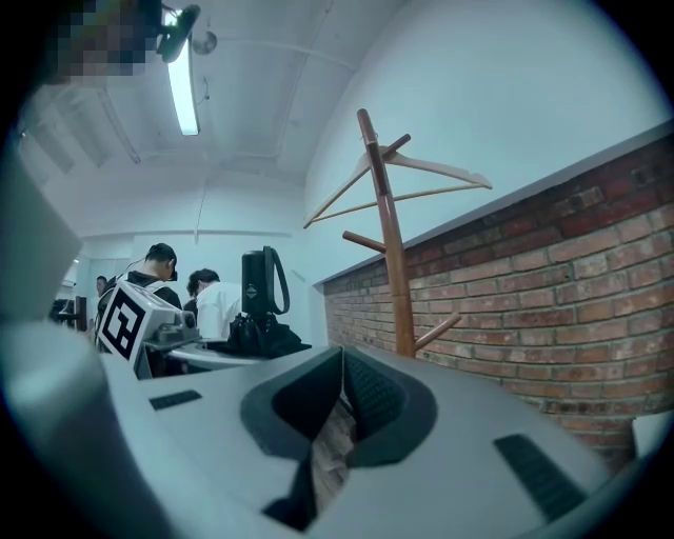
Query: Is the spot at pixel (x=283, y=133) further back in the scene than the spot at pixel (x=470, y=280)? True or false?
Result: True
Query: Is the spot at pixel (x=296, y=211) further back in the scene than the spot at pixel (x=260, y=372)? True or false?
Result: True
Query: Is the spot at pixel (x=462, y=205) further back in the scene than the spot at pixel (x=260, y=236)? True or false?
Result: False
Query: what's the real distance the spot at pixel (x=283, y=133) to the spot at pixel (x=462, y=205)
Result: The actual distance between the spot at pixel (x=283, y=133) and the spot at pixel (x=462, y=205) is close to 2146 mm.
Query: How far back from the lens is the spot at pixel (x=419, y=142)?
Result: The camera sees the spot at pixel (x=419, y=142) at a depth of 507 mm.
